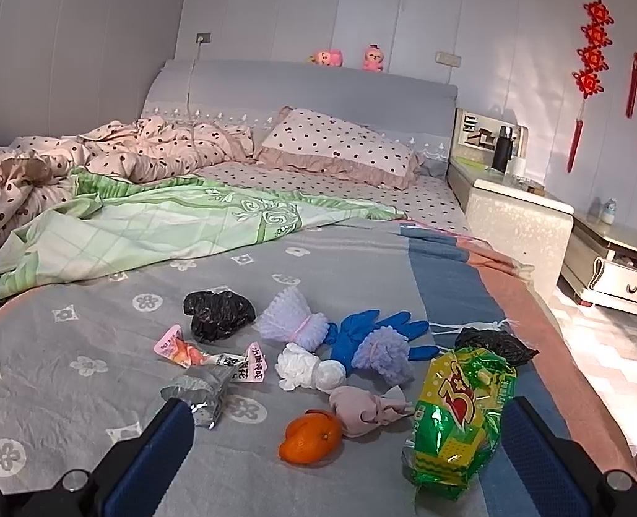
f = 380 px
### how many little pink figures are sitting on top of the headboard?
There are two pink figures on the headboard.

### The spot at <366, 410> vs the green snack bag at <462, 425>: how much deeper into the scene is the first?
approximately 0.067 m

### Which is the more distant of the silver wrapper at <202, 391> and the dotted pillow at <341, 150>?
the dotted pillow

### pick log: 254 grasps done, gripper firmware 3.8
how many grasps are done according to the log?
The log says 254 grasps are done.

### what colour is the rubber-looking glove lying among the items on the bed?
The glove is blue.

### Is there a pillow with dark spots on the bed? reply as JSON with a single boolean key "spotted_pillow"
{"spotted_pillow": true}

